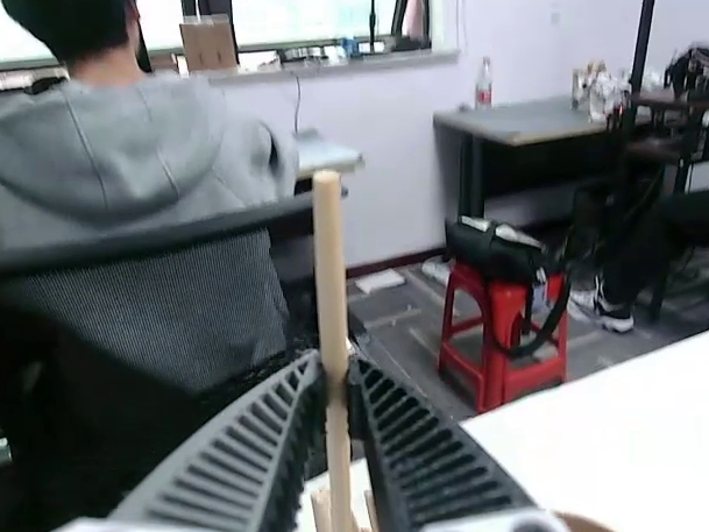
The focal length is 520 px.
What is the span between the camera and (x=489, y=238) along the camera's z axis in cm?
148.9

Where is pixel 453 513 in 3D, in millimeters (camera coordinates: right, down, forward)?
(15, 38, 81)

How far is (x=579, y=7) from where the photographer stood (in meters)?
2.384

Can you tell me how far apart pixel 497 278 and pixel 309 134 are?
958 millimetres

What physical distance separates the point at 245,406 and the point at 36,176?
79.4 cm

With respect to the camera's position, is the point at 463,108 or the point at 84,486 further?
the point at 463,108

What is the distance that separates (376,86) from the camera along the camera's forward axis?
2160 millimetres

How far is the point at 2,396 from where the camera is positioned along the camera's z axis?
2.027ft

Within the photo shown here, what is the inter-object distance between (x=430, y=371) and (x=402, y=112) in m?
1.113

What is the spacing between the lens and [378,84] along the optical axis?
2162mm

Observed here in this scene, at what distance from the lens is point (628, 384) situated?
56.9 centimetres

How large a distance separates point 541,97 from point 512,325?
1.413 meters

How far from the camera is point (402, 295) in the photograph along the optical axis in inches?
91.61

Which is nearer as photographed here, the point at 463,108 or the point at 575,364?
the point at 575,364

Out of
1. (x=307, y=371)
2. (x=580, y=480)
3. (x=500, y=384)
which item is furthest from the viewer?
(x=500, y=384)

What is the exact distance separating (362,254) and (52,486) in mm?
1844

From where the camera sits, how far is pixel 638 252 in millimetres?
1841

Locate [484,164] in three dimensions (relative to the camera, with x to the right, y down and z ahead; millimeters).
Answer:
(576, -447, 2319)

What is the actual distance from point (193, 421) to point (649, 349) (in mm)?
1750

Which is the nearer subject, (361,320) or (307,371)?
(307,371)

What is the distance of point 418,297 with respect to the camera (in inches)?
90.28

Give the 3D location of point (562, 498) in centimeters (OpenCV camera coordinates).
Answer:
(17.8, 19.9, 44.8)

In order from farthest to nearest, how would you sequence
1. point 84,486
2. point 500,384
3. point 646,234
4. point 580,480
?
point 646,234 > point 500,384 > point 84,486 > point 580,480
